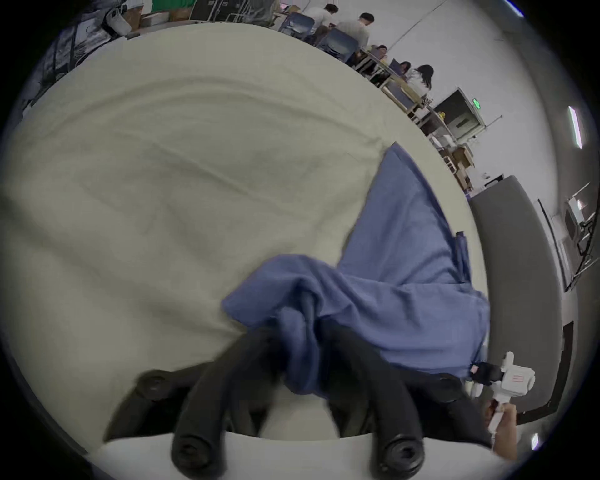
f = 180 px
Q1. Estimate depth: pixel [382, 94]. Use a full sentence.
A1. Seen from the camera, pixel [382, 94] lies at a depth of 66.1 centimetres.

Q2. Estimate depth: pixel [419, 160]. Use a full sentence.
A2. Seen from the camera, pixel [419, 160] lies at a depth of 41.0 centimetres.

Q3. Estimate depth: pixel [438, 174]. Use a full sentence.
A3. Seen from the camera, pixel [438, 174] lies at a depth of 51.3 centimetres.

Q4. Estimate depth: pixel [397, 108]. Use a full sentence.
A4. Seen from the camera, pixel [397, 108] lies at a depth of 68.8 centimetres.

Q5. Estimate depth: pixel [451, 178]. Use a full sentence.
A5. Seen from the camera, pixel [451, 178] lies at a depth of 74.5 centimetres.

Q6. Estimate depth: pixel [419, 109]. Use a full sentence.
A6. Seen from the camera, pixel [419, 109] lies at a depth of 262.7 centimetres.

